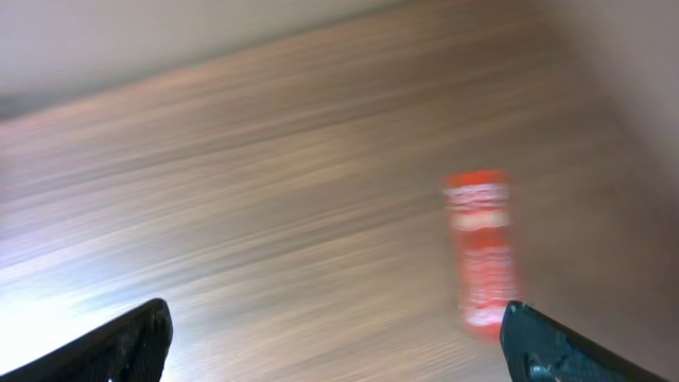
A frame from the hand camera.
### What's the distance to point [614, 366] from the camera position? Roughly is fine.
6 cm

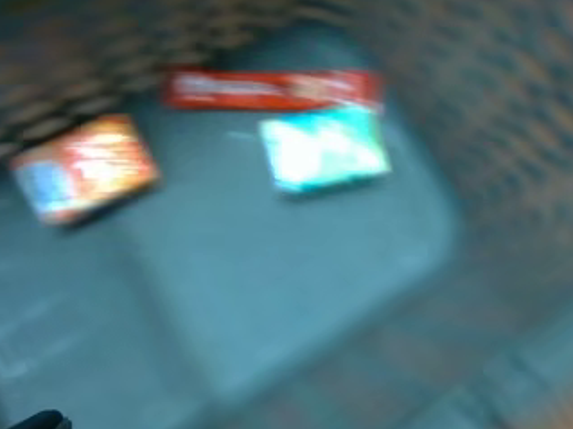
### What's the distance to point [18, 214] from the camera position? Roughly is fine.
44 cm

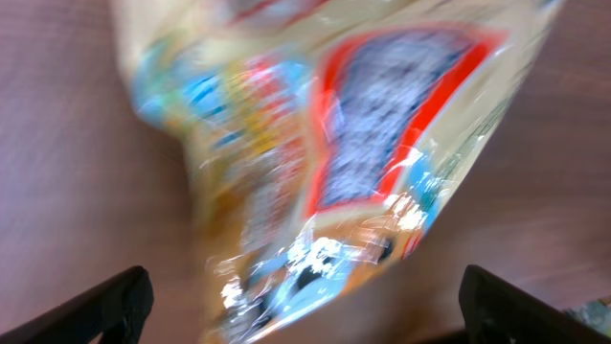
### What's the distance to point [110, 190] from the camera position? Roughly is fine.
12 cm

